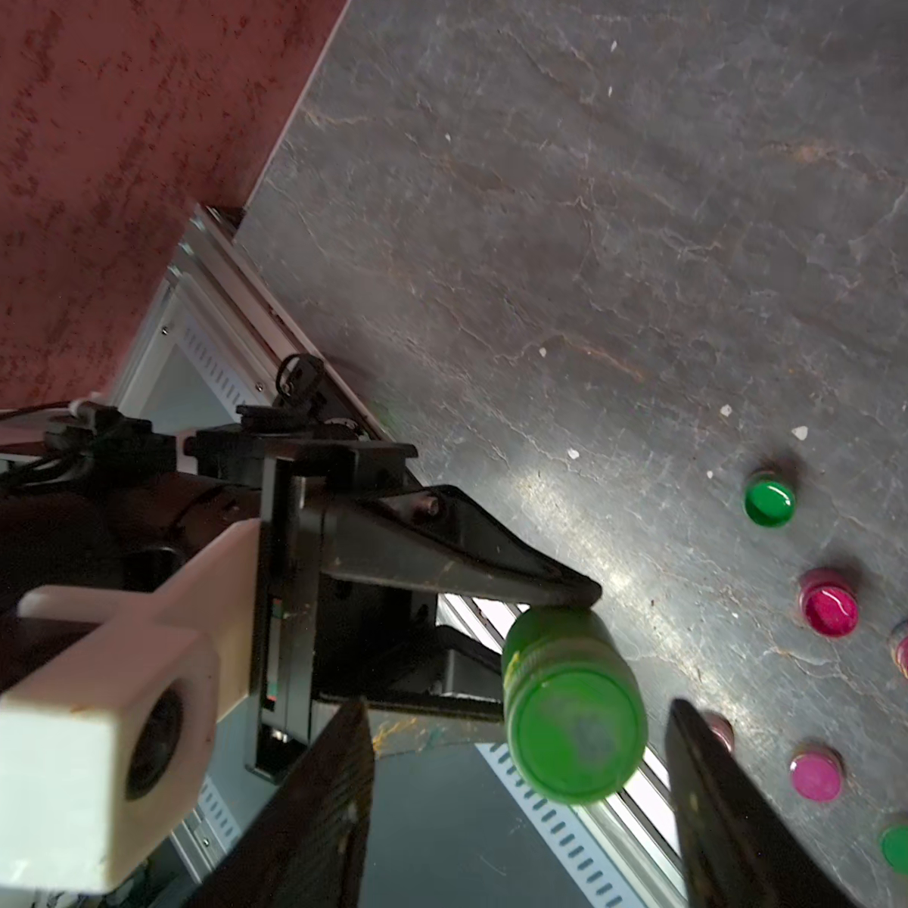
distance from fingertips to the green lid at pixel (906, 843): 15.2 in
